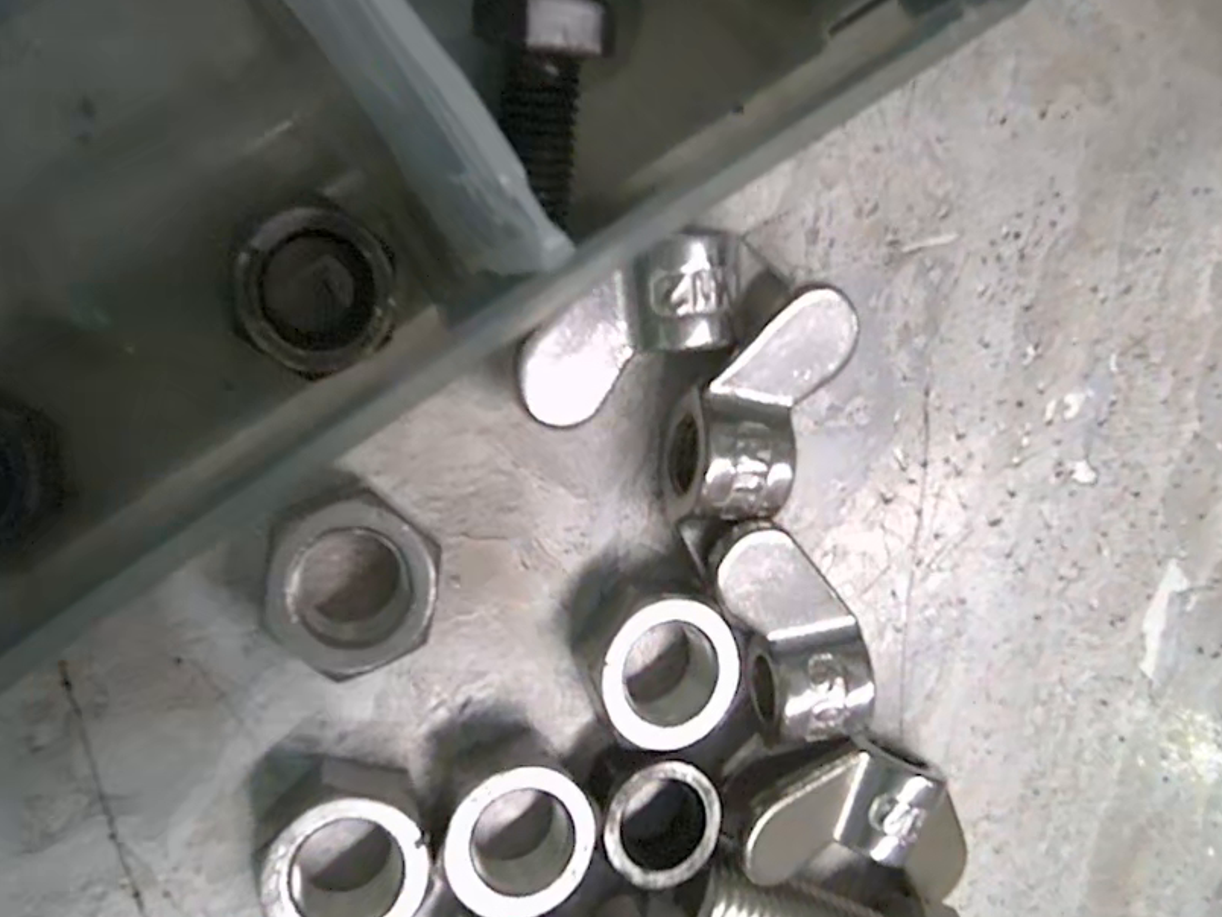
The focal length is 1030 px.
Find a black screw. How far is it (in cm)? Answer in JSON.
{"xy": [544, 25], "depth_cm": 13.2}
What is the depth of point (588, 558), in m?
0.17
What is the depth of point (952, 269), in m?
0.18
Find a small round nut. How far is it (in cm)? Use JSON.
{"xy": [353, 563], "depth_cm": 14.9}
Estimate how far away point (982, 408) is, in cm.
19.0
